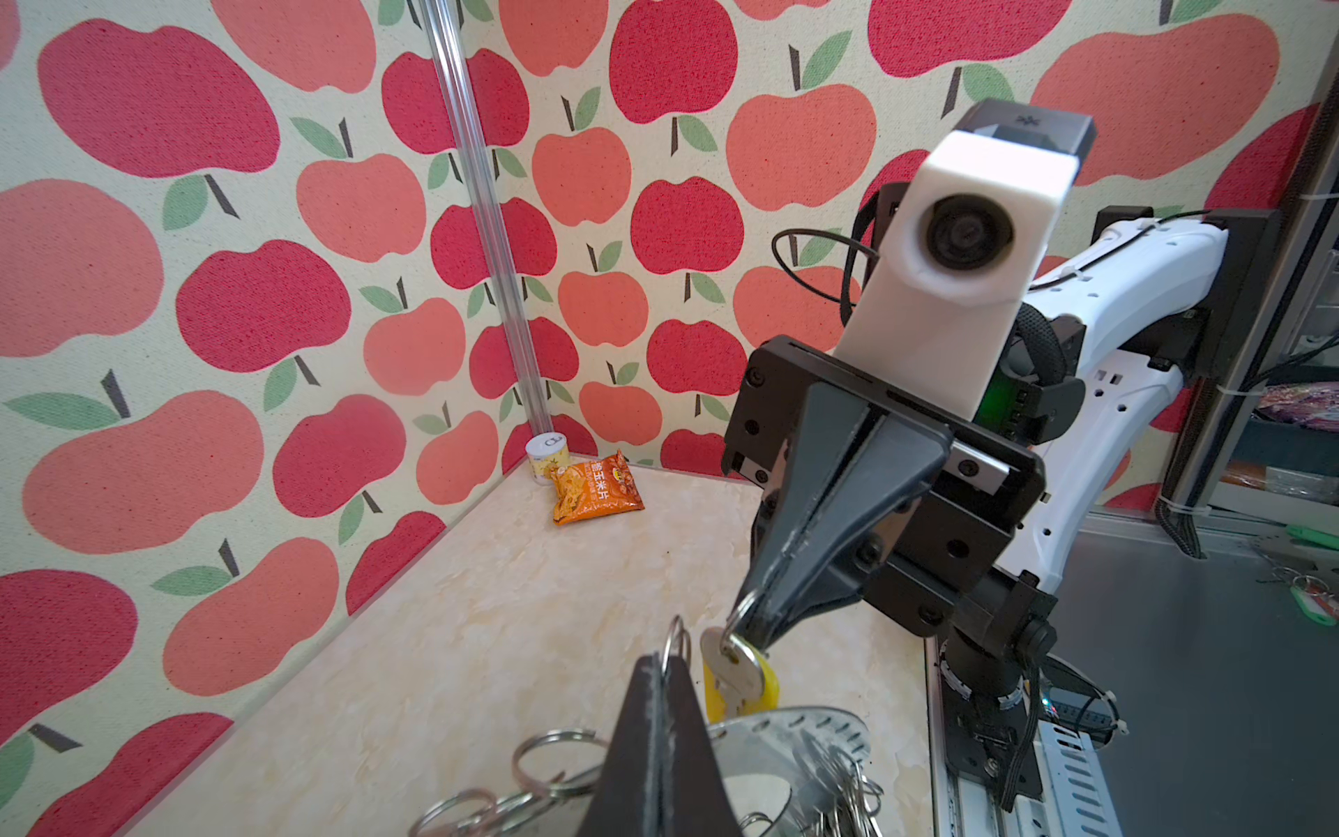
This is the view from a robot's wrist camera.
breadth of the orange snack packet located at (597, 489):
12.6 centimeters
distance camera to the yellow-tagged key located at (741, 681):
11.5 centimeters
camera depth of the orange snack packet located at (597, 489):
77.6 centimeters
